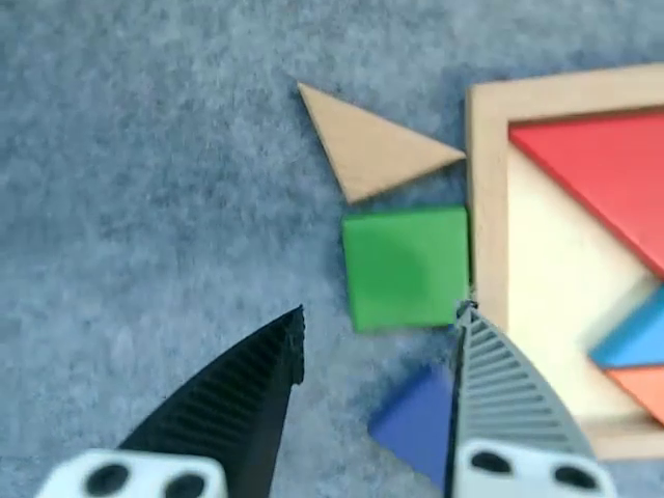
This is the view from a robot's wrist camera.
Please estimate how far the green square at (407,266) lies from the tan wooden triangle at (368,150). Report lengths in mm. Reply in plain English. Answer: The 3D distance between the green square at (407,266) and the tan wooden triangle at (368,150) comes to 35 mm.
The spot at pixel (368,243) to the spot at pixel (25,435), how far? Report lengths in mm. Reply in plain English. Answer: The distance from the spot at pixel (368,243) to the spot at pixel (25,435) is 147 mm.
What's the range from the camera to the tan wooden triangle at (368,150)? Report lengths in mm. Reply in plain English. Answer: Relative to the camera, the tan wooden triangle at (368,150) sits at a depth of 125 mm.
